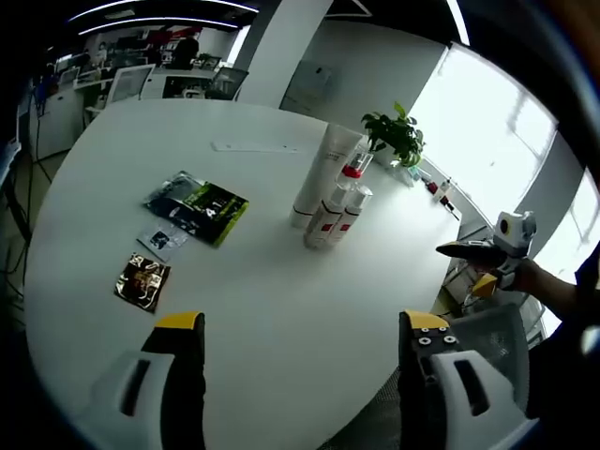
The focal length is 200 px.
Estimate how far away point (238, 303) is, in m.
0.211
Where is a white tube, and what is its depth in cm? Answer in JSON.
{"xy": [338, 144], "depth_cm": 25.4}
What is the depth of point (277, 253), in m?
0.290
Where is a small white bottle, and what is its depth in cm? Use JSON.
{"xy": [361, 194], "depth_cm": 27.9}
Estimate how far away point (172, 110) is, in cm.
53.2
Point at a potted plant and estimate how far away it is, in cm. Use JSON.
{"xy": [398, 133], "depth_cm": 87.3}
